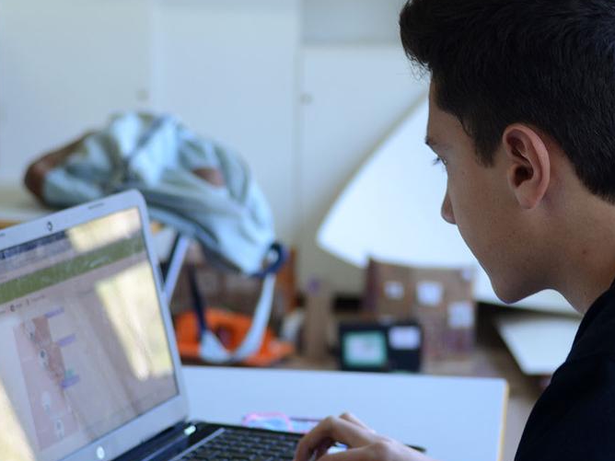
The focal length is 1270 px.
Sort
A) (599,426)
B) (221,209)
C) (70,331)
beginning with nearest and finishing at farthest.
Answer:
1. (599,426)
2. (70,331)
3. (221,209)

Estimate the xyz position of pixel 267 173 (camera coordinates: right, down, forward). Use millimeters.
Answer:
(-148, -212, 4737)

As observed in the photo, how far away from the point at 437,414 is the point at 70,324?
51 centimetres

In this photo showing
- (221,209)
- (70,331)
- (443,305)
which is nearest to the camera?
(70,331)

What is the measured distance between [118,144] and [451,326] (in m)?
1.36

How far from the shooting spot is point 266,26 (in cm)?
465

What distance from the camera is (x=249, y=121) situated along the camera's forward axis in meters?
4.71

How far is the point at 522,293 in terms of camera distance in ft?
3.67

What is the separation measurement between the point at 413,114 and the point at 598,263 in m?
3.60

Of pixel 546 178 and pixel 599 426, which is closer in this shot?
pixel 599 426

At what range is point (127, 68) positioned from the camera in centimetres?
469

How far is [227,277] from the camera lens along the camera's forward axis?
14.9 ft

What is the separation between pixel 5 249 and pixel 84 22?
353 cm

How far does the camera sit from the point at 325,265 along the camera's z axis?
15.7 feet

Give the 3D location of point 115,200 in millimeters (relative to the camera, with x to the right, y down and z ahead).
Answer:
(-215, -34, 1438)

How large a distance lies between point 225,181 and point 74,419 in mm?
2180

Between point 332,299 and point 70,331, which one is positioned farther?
point 332,299

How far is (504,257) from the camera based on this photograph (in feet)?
3.62

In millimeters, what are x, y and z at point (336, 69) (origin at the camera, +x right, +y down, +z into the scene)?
(107, -591, 4657)

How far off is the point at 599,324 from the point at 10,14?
408cm

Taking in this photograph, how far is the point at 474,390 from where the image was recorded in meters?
1.69

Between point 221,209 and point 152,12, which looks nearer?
point 221,209

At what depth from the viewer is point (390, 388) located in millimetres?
1695
